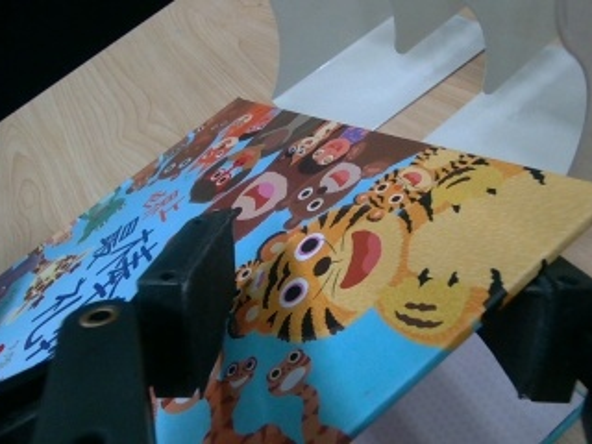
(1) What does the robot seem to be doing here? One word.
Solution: Grasping
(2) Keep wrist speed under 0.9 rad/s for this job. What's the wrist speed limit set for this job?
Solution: 0.9 rad/s
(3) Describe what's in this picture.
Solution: Black gripper jaws are around a colourful illustrated children's book with cartoon tigers and other animals, above a light wood surface with grey-white dividers behind it.
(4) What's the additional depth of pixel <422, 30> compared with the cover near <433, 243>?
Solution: 14.7 cm
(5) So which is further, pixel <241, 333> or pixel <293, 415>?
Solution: Pixel <241, 333>
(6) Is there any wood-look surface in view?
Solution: Yes, a light one.
